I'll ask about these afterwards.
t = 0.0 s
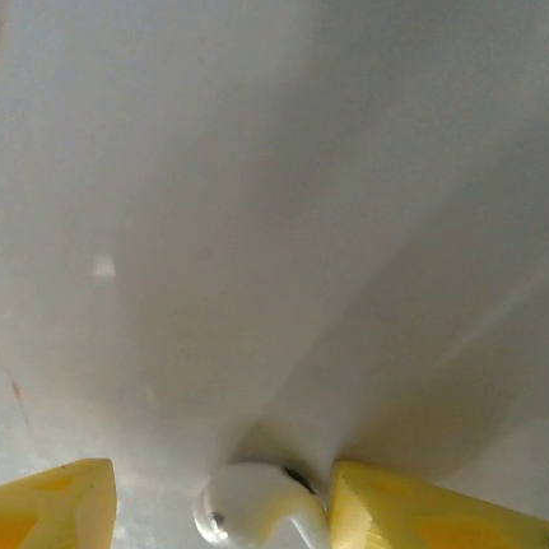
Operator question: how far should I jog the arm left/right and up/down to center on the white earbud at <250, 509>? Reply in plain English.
0.5 centimeters right and 0.1 centimeters down to line up with the white earbud at <250, 509>.
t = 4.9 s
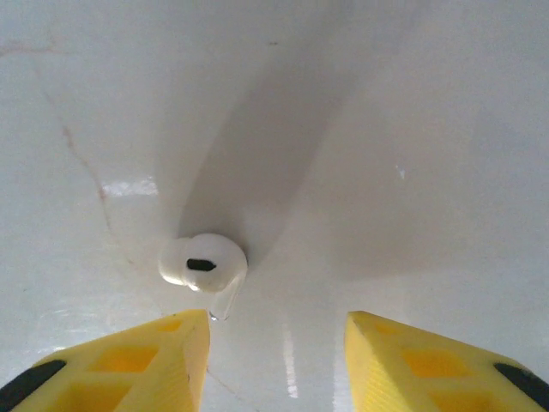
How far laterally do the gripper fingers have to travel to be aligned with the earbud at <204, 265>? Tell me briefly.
About 1.9 centimeters left, I think.
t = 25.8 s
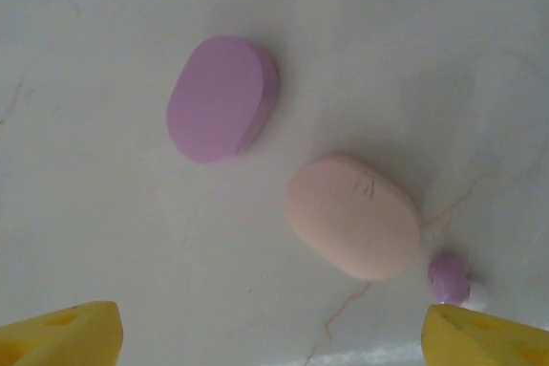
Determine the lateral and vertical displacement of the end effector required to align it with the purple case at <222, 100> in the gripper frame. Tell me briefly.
2.1 centimeters left and 3.4 centimeters up, roughly.
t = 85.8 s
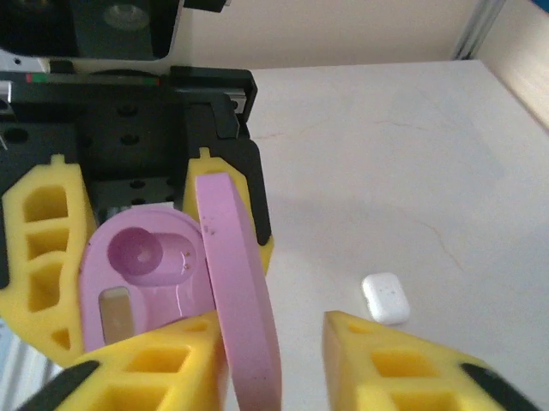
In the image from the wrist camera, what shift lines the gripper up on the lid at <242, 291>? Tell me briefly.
Shift it 0.7 centimeters left and 2.8 centimeters up.
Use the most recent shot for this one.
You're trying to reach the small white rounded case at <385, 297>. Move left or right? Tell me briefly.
Looks like right.
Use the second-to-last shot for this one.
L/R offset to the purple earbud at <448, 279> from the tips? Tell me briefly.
Roughly 7.6 centimeters right.
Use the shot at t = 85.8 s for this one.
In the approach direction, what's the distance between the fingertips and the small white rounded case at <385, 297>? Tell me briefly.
The small white rounded case at <385, 297>: 22.7 centimeters.
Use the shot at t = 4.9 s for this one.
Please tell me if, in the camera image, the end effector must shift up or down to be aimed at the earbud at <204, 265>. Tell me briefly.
Nudge it up.
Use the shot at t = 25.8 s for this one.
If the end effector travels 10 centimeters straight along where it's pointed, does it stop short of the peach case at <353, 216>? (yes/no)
no
